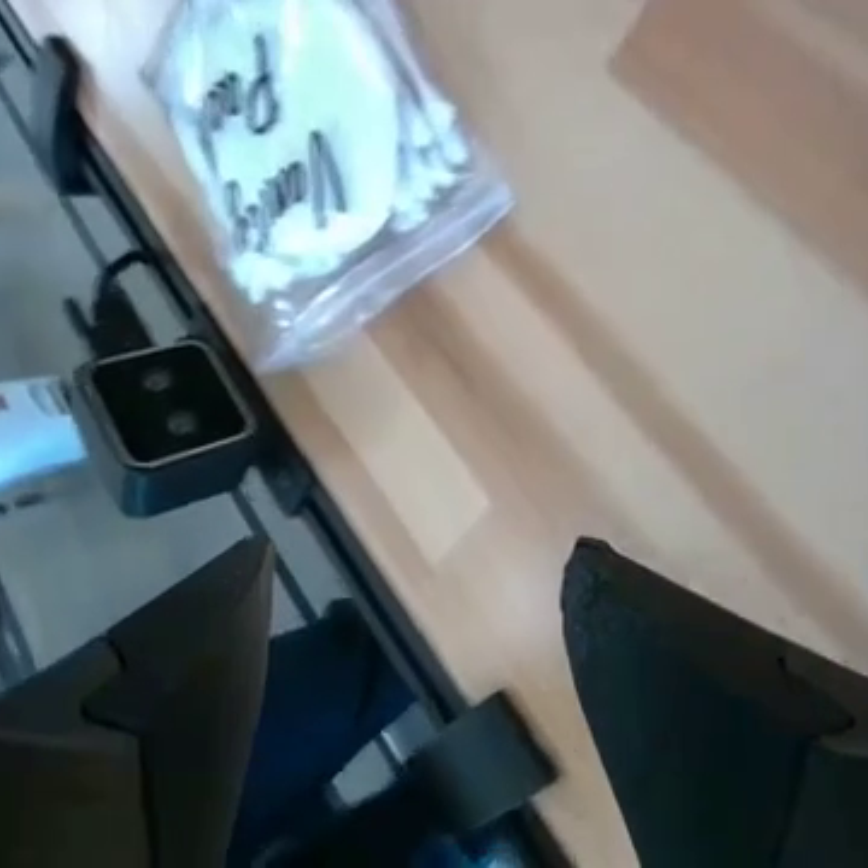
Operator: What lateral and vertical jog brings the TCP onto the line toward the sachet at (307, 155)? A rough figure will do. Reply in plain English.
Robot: Move 1 inch to the left and 2 inches up.
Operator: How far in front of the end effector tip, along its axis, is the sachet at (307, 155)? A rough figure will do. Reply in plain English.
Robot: Roughly 4 inches.
